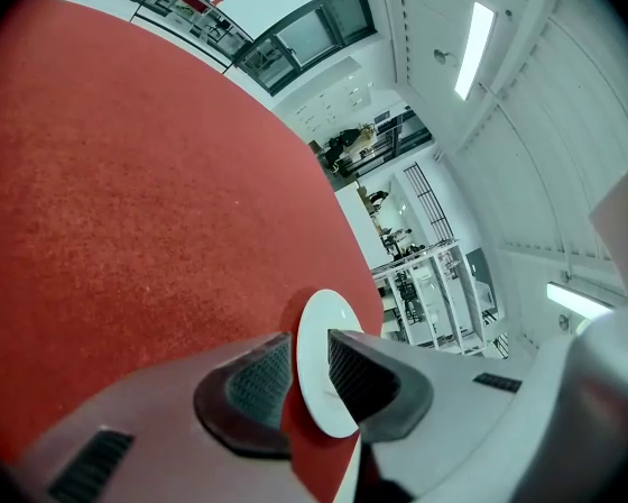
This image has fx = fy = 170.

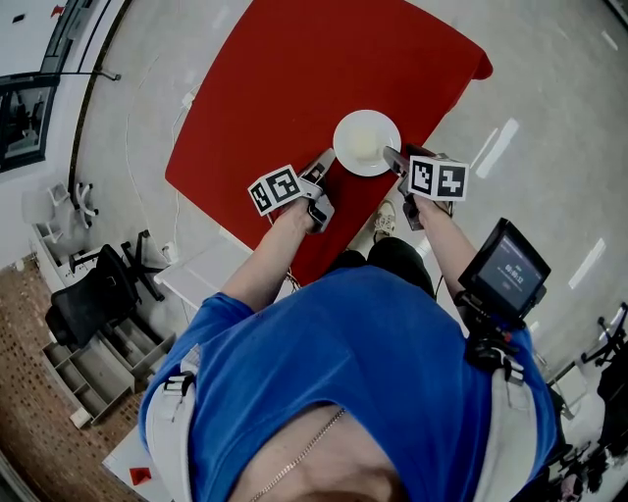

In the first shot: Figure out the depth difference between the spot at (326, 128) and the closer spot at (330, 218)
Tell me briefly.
Around 74.1 inches, I think.
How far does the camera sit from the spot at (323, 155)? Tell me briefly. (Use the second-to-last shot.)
Around 114.1 inches.
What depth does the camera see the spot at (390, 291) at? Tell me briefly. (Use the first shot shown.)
81.8 inches, roughly.
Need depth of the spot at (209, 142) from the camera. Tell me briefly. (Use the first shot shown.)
It's roughly 4.4 inches from the lens.
